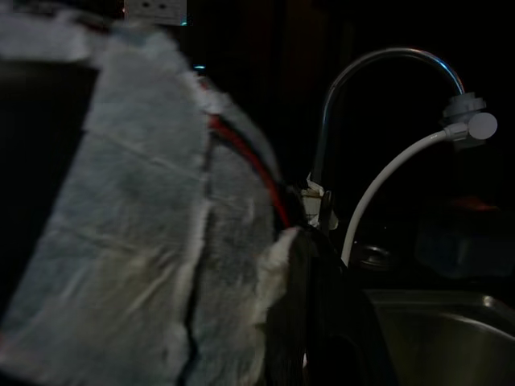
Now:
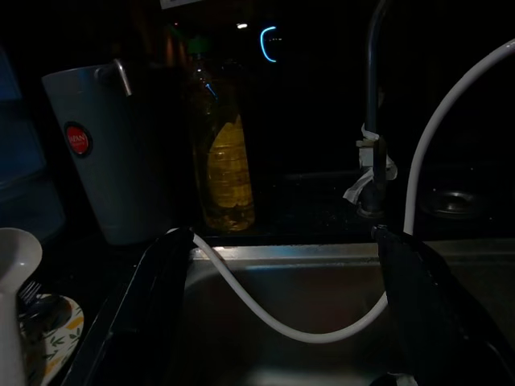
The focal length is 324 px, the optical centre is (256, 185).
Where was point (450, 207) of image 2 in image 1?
[370, 259]
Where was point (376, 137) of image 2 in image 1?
[321, 189]
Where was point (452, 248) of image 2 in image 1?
[375, 296]
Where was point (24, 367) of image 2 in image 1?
out of view
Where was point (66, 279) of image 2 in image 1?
out of view
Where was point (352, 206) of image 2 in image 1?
hidden
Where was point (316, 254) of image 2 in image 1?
hidden
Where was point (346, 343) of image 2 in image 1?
out of view
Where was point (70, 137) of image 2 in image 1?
out of view
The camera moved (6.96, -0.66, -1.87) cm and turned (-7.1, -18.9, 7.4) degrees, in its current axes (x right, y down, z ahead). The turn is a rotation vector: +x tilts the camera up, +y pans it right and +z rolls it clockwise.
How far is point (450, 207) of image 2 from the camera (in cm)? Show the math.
In image 1: (370, 259)
Lens distortion: small
Corrected for the turn = (370, 259) rotated by (7.1, 18.9, -7.4) degrees = (516, 202)
Disparity in x = 516 - 450 = 66 px
Pixels from centre = 516 - 256 = 260 px
Depth = (focal length * move right - pixels from centre * move ahead) / disparity = (324 * 6.96 - 260 * (-1.87)) / 66 = (2255.04 - (-486.2)) / 66 = 2741.24 / 66 = 41.5 cm
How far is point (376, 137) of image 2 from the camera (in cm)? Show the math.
In image 1: (321, 189)
Lens distortion: small
Corrected for the turn = (321, 189) rotated by (7.1, 18.9, -7.4) degrees = (443, 129)
Disparity in x = 443 - 376 = 67 px
Pixels from centre = 443 - 256 = 187 px
Depth = (focal length * move right - pixels from centre * move ahead) / disparity = (324 * 6.96 - 187 * (-1.87)) / 67 = (2255.04 - (-349.69)) / 67 = 2604.73 / 67 = 38.9 cm
